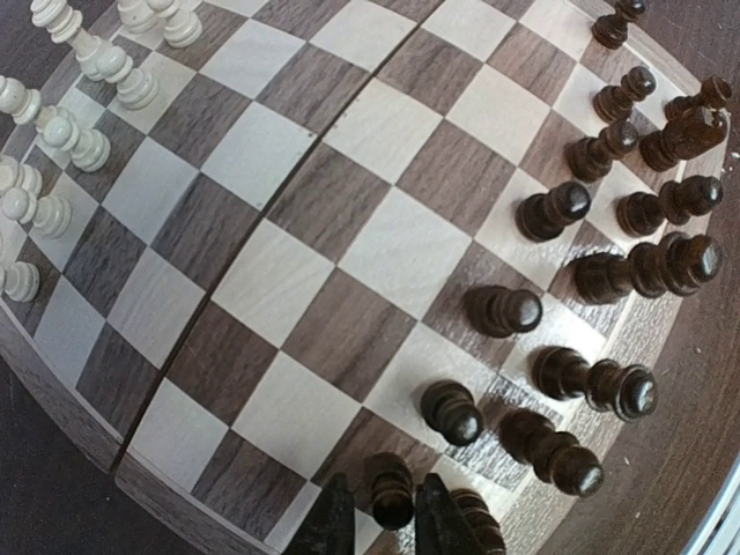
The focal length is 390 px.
Looking through the camera, the dark pawn seen at (390, 468) is about 10 cm away.
Looking through the camera, the surface at (591, 505) is about 14 cm away.
Looking through the camera, the surface at (208, 26) is about 12 cm away.
Looking through the camera, the surface at (168, 315) is about 11 cm away.
